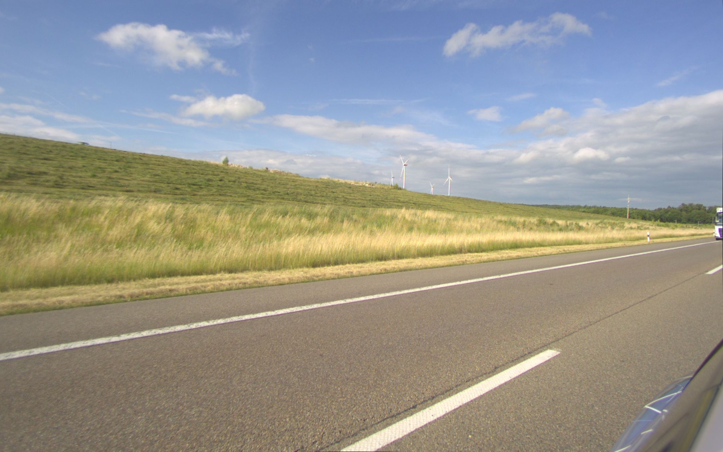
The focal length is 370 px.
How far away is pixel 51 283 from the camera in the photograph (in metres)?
9.11

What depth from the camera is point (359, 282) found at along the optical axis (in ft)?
32.3

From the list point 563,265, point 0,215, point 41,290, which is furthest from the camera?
point 0,215

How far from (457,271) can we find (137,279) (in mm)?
9432

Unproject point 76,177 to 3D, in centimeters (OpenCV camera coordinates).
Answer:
(-2487, -379, 3319)

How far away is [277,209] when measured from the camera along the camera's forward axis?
30.1 metres

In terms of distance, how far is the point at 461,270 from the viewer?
1239 cm

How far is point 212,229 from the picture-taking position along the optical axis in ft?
68.7

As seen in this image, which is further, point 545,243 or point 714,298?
point 545,243

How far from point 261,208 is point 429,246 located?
15.8m

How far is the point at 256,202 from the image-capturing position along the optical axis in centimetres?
3605

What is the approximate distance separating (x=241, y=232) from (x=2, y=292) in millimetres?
13019

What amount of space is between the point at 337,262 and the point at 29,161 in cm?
3767

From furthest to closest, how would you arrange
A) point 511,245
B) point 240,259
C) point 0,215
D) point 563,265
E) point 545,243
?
point 545,243 → point 511,245 → point 0,215 → point 563,265 → point 240,259

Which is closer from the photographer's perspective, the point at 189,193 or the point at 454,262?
the point at 454,262

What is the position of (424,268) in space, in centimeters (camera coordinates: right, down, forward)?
(236, 157, 1303)

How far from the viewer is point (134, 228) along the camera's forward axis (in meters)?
18.4

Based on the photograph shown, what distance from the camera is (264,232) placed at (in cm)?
2249

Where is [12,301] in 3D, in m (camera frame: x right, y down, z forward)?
(-6.69, 1.50, 7.26)

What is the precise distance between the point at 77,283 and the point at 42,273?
759mm

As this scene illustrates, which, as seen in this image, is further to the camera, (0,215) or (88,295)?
(0,215)

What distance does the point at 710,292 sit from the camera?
833cm

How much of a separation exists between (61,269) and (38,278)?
21.1 inches
